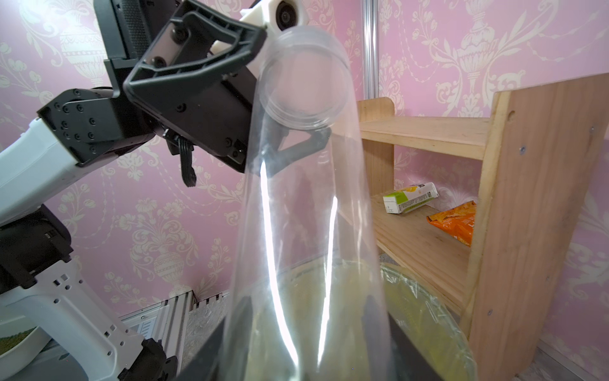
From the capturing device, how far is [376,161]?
2.080 feet

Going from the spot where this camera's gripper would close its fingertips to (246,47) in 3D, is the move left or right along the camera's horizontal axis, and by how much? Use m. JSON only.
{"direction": "left", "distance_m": 0.027}

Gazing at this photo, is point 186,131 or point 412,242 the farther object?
point 412,242

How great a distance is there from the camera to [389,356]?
6.0 cm

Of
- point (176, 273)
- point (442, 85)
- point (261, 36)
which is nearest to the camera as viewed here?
point (261, 36)

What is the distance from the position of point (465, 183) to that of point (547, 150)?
0.326 metres

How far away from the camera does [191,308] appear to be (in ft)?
2.179

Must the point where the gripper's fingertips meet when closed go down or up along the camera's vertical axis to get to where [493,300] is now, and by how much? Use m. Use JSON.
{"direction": "down", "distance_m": 0.094}

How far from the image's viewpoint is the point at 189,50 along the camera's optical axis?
0.419 feet

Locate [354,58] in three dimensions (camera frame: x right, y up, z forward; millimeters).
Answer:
(166, 399, 713)

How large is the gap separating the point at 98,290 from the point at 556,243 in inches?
40.65

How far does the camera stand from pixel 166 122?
14.2 centimetres

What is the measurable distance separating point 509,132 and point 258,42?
24.8cm

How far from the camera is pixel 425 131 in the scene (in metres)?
0.338

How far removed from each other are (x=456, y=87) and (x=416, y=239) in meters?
0.350

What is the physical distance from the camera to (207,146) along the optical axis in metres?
0.158

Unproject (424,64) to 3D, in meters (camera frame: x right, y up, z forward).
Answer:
(0.318, 0.302, 0.566)

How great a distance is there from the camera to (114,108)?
0.193 m

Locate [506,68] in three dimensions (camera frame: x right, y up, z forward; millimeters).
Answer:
(390, 213, 413)

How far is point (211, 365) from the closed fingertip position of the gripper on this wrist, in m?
0.043

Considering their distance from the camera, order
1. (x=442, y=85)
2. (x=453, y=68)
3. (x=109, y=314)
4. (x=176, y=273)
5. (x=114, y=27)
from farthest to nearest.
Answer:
(x=176, y=273) → (x=442, y=85) → (x=453, y=68) → (x=109, y=314) → (x=114, y=27)

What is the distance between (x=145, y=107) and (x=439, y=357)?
34.0 centimetres

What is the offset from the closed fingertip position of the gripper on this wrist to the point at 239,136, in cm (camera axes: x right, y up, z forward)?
(-5.4, 9.0, 8.1)

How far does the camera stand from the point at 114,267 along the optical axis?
61.9 cm

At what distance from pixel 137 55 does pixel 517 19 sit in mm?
593

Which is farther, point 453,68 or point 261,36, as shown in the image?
point 453,68

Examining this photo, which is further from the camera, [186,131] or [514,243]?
[514,243]
